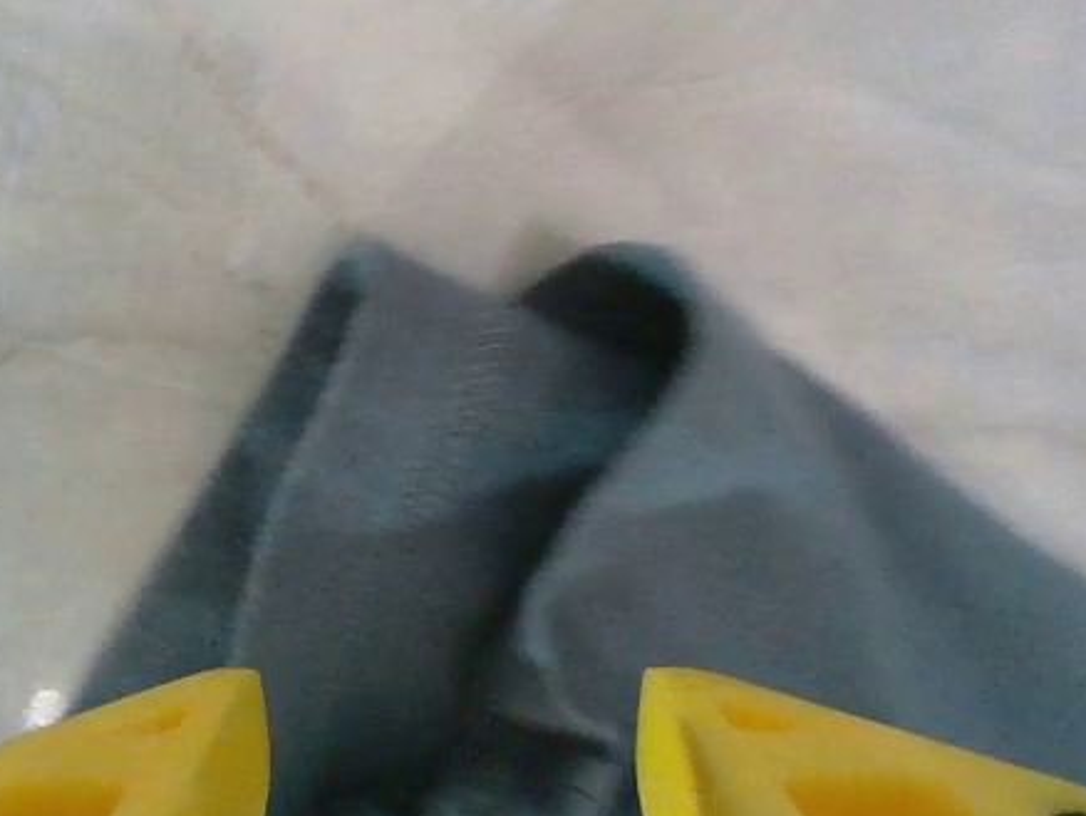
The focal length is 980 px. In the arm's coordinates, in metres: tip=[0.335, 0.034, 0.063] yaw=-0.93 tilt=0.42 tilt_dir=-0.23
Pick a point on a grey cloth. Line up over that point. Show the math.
Grey cloth: at (484, 509)
Spot straight below the gripper: (374, 554)
Offset right in the image ≈ 0.016 m
Offset up in the image ≈ 0.004 m
Image right, in the arm's axes = (cos(yaw), sin(yaw)) = (cos(-0.93), sin(-0.93)) = (0.598, -0.802)
Image up, in the arm's axes = (-sin(yaw), cos(yaw)) = (0.802, 0.598)
Move = offset right × image right + offset up × image up = 0.016 × (0.598, -0.802) + 0.004 × (0.802, 0.598) = (0.013, -0.010) m
Target = tip + move = (0.335, 0.034) + (0.013, -0.010) = (0.348, 0.024) m
Length of the move = √(0.013² + (-0.010)²) = 0.016 m
Already lined up (within 0.02 m)? 0.016 < 0.02, so yes
